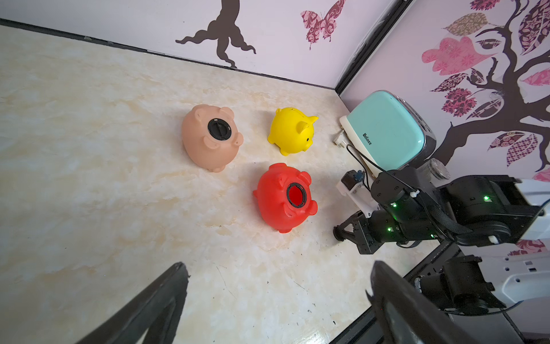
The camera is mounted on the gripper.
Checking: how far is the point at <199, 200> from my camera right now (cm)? 36.5 centimeters
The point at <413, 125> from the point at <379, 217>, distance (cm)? 34.7 centimeters
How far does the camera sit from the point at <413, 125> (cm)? 54.9 centimeters
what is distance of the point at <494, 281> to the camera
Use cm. 33.8 centimeters
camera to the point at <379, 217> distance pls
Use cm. 35.9 centimeters
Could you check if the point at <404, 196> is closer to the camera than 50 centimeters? yes
